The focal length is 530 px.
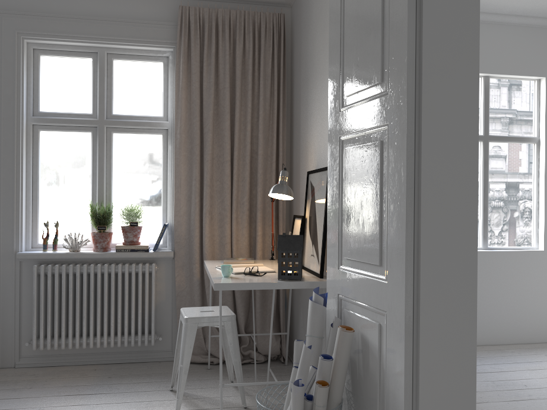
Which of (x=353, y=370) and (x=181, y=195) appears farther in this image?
(x=181, y=195)

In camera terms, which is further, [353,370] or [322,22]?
[322,22]

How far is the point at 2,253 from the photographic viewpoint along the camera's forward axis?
374 cm

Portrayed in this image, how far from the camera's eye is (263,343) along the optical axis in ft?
12.6

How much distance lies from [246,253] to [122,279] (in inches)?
36.5

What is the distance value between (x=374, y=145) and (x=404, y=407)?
3.25ft

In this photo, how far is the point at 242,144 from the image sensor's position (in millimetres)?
3979

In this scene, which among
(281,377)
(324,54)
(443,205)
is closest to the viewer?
(443,205)

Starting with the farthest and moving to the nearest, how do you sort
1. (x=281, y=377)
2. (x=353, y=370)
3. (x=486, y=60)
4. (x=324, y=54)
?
(x=486, y=60) > (x=281, y=377) > (x=324, y=54) > (x=353, y=370)

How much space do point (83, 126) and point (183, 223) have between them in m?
1.05

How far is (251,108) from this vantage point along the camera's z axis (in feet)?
13.2

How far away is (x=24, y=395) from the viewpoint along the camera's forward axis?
321 centimetres

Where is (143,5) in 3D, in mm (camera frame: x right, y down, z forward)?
(-966, -1493, 3933)

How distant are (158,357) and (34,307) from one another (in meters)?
0.95

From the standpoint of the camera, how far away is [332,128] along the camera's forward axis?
96.9 inches

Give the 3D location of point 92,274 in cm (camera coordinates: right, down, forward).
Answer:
(-129, 49, 375)

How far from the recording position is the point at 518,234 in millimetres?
8179

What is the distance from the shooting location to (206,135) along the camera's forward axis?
387cm

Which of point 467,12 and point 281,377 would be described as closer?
point 467,12

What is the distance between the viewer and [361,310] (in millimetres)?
2199

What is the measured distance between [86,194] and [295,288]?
6.68 feet

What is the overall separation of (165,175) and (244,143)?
26.1 inches

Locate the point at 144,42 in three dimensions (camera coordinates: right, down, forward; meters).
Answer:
(-0.96, -1.21, 3.92)
